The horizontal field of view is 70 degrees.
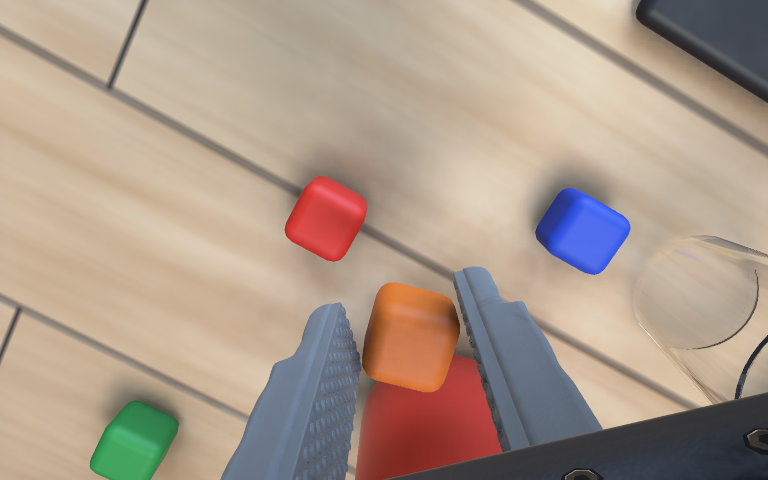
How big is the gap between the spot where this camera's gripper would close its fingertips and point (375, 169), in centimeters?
9.0

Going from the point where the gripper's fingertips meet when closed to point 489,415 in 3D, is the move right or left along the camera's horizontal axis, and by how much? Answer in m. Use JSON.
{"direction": "right", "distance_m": 0.035}

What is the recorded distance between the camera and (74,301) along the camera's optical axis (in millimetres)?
271

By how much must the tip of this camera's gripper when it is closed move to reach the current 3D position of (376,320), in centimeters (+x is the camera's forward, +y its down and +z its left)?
(-1.4, -0.1, 1.0)

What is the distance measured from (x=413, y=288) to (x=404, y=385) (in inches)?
1.27

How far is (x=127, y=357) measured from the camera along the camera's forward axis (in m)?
0.278

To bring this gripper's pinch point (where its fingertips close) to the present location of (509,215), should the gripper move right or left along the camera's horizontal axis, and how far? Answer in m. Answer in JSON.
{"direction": "right", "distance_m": 0.051}

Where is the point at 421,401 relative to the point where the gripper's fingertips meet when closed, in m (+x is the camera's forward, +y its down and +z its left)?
(0.046, 0.041, -0.008)

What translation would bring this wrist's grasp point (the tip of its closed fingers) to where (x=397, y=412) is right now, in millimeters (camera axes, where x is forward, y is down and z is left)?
(46, 46, 2)

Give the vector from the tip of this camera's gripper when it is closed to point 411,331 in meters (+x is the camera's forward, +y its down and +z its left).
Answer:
(-0.016, 0.002, -0.001)

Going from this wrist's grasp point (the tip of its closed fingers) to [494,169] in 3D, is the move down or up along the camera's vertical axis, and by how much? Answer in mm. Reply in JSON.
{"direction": "up", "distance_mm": 59}

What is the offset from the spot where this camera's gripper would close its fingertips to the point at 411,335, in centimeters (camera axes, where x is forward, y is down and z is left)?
(-1.6, 0.3, -0.1)

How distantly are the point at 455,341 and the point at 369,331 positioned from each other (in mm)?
27

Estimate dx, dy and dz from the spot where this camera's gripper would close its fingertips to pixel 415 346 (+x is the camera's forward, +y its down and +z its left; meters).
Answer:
(-0.015, 0.006, -0.002)

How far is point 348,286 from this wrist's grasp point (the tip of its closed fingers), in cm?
8.6

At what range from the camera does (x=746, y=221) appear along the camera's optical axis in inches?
9.95

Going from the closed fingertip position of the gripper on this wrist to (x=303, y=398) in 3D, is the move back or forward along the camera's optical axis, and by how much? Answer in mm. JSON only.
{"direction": "back", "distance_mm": 59}

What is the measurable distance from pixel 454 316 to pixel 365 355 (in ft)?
0.101

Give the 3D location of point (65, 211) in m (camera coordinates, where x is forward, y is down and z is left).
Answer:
(0.259, -0.014, 0.151)

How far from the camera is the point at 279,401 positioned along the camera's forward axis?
4.89 inches
